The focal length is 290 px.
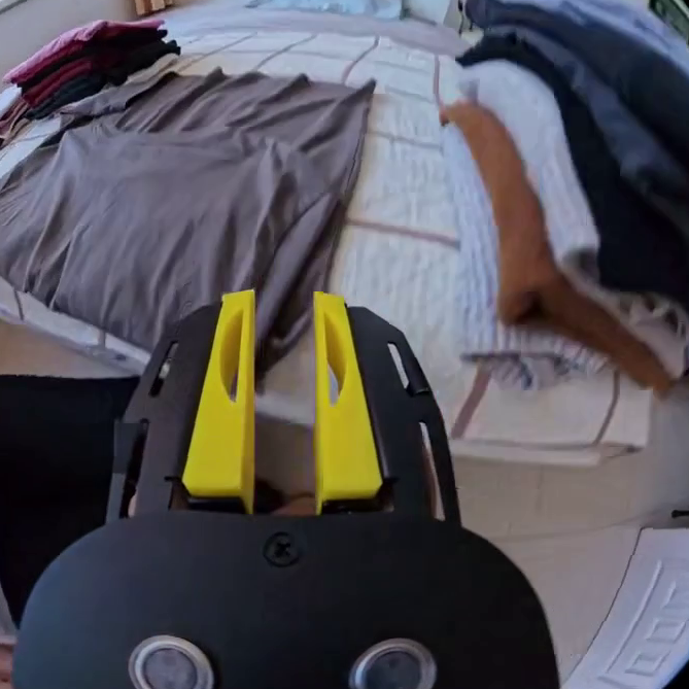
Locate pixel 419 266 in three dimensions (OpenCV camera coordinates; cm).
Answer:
(6.4, -6.4, 23.5)

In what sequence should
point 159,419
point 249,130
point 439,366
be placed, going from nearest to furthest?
point 159,419 < point 439,366 < point 249,130

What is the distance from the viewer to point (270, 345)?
21.3 centimetres

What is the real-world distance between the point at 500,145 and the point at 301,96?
327 millimetres

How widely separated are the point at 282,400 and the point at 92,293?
0.204 m

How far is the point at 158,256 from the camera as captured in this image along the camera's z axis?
204 millimetres

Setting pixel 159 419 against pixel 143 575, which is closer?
pixel 143 575

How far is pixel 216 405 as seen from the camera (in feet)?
0.230

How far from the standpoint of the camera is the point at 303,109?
31.8 centimetres

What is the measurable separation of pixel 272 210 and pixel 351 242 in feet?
0.245

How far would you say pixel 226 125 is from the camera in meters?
0.286

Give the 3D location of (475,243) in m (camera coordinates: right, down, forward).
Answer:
(0.107, -0.078, 0.214)

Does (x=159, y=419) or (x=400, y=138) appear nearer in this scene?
(x=159, y=419)

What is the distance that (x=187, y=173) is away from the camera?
238mm

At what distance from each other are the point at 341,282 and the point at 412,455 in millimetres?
173

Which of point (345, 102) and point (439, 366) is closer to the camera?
point (439, 366)

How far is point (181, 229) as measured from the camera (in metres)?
0.212

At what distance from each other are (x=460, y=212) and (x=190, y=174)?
0.890 feet

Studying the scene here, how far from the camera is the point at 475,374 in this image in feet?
0.720

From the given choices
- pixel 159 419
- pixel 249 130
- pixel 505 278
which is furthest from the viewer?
pixel 249 130

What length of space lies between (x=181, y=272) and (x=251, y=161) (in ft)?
0.484

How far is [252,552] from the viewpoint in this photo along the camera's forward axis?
43 mm

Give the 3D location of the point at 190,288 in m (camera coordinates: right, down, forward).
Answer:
(-0.122, -0.045, 0.204)
